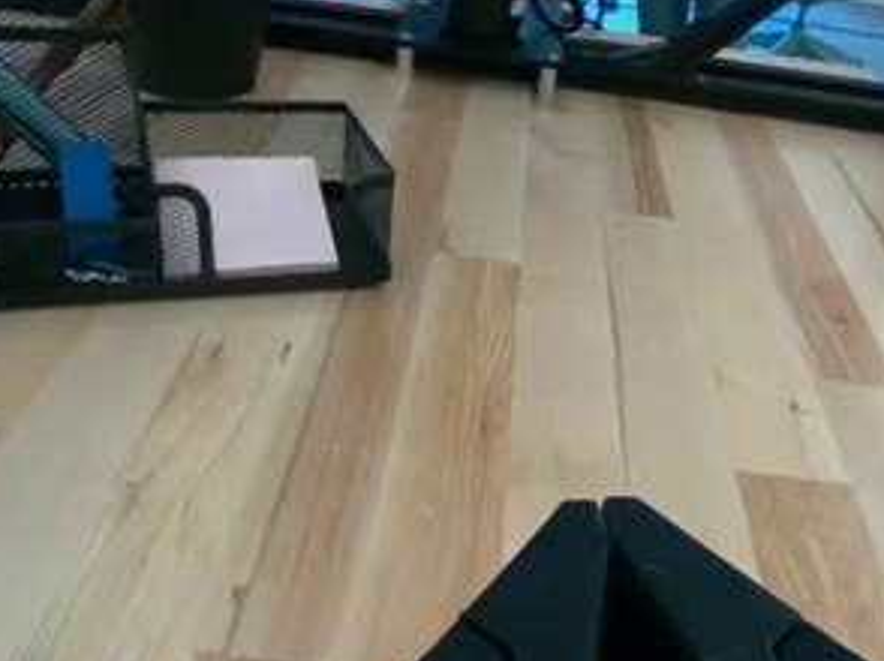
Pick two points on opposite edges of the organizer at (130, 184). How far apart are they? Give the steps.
Real size ≈ 11.2 cm
Edges: (122, 43), (138, 298)
Apparent size = √((138 - 122)² + (298 - 43)²) = 256 px
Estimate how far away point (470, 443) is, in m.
0.37
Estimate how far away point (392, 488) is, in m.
0.34
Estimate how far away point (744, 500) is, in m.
0.36
